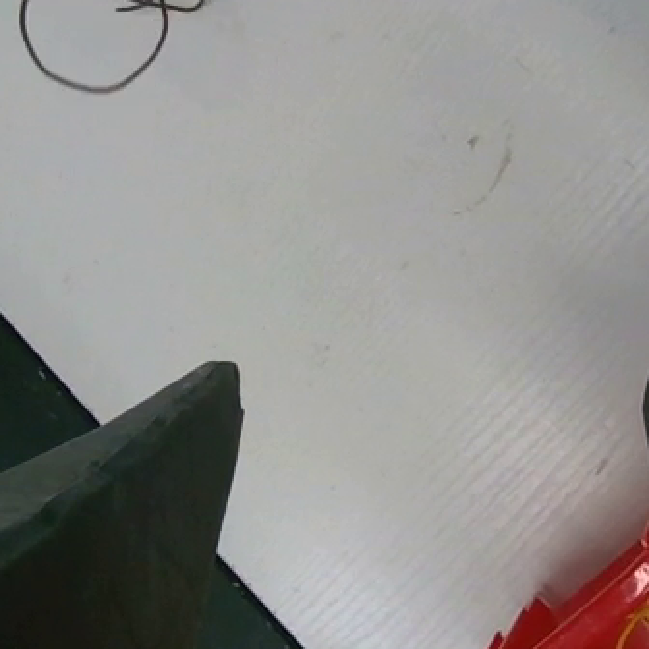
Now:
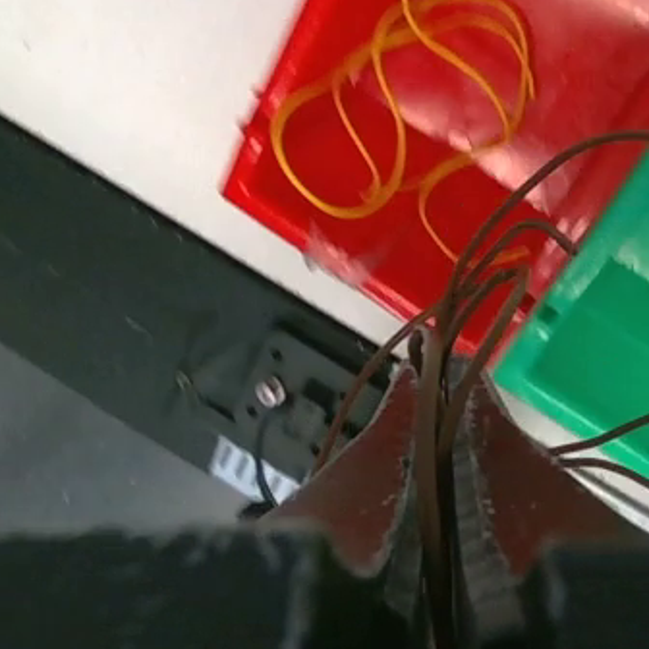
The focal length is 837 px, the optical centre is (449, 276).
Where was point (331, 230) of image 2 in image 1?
out of view
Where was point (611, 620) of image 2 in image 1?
on the gripper
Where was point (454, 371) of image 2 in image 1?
on the gripper
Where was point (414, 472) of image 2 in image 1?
on the gripper
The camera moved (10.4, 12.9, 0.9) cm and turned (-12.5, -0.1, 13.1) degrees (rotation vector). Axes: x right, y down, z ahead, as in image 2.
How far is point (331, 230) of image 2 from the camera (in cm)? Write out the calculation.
Same point in image 1: out of view, so can't triangulate
Depth by eye ≈ 30.4 cm
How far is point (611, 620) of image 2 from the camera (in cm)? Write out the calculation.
Same point in image 1: it moves with the camera, so can't triangulate
Depth by eye ≈ 3.1 cm
